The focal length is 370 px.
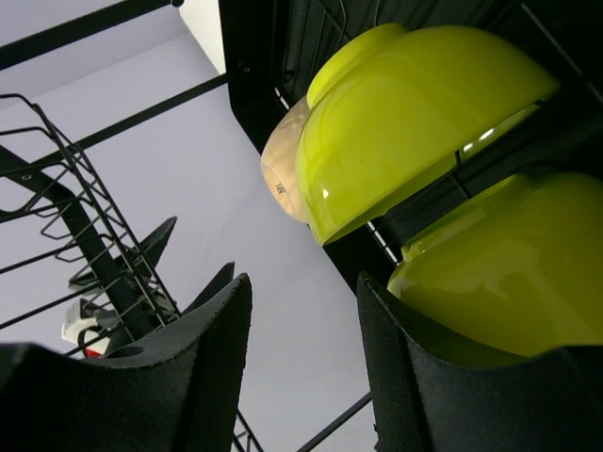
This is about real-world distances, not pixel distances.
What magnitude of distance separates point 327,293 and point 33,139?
605 millimetres

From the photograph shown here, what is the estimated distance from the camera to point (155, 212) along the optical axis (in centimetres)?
67.9

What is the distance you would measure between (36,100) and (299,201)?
67.3 centimetres

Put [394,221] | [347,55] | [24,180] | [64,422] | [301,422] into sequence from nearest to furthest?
[64,422] < [347,55] < [24,180] < [394,221] < [301,422]

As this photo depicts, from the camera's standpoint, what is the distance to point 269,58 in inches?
12.69

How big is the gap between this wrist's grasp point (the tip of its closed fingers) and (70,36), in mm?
174

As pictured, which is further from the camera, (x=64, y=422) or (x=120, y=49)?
(x=120, y=49)

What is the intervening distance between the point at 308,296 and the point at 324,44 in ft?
1.633

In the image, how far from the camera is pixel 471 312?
0.356 feet

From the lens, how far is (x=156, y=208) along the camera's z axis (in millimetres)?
681

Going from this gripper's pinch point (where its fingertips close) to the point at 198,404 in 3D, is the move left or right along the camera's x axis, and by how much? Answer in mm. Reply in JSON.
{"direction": "left", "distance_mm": 26}

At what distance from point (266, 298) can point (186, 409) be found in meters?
0.619

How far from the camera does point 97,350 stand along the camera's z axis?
347 mm

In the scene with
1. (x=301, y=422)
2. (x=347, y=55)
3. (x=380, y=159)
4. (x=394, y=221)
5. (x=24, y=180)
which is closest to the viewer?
(x=380, y=159)

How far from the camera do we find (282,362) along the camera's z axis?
0.678m

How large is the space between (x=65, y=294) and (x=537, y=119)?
0.720m

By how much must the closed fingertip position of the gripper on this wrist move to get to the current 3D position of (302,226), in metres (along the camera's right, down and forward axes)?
(-0.011, -0.029, 0.580)

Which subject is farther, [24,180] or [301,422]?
[301,422]

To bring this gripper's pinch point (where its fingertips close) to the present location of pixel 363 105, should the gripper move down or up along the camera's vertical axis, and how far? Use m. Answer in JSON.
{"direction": "up", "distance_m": 0.060}

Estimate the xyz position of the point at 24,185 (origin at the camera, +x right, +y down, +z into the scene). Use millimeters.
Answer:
(-203, -34, 261)

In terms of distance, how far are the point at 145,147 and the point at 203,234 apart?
200 millimetres

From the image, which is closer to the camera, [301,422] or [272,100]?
[272,100]

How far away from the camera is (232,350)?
4.95 inches

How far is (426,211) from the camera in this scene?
29.5cm

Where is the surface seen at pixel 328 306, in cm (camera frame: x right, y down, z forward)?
(3.7, 14.3, 71.3)

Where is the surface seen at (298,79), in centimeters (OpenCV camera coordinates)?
(-1.0, -14.5, 35.1)

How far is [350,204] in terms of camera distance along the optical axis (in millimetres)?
127
